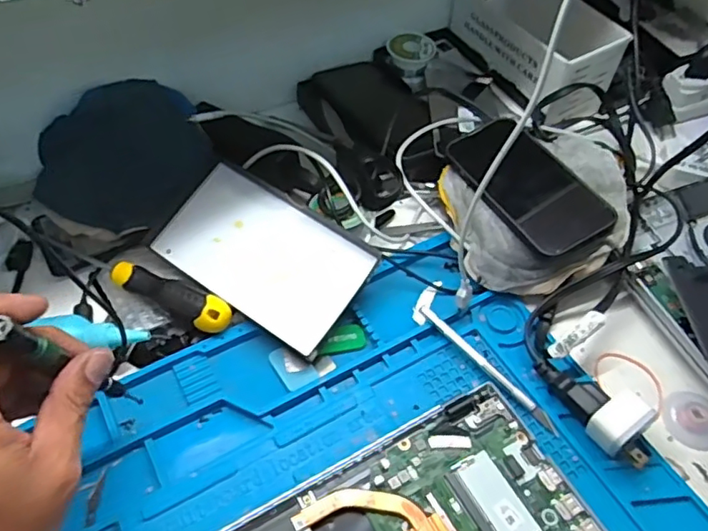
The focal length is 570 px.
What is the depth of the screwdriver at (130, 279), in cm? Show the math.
Opposite edges: (44, 237), (227, 327)
Physical size across the view ~ 16.3 cm
Size in the image = sqrt((227 - 44)**2 + (327 - 237)**2) = 204 px
Distance from the camera = focal length * physical size / size in the image = 570 * 16.3 / 204 = 45.5 cm
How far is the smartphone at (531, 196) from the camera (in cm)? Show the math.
Opposite edges: (469, 133), (588, 242)
Physical size across the view ~ 13.7 cm
Size in the image = sqrt((588 - 469)**2 + (242 - 133)**2) = 161 px
Distance from the camera = focal length * physical size / size in the image = 570 * 13.7 / 161 = 48.5 cm
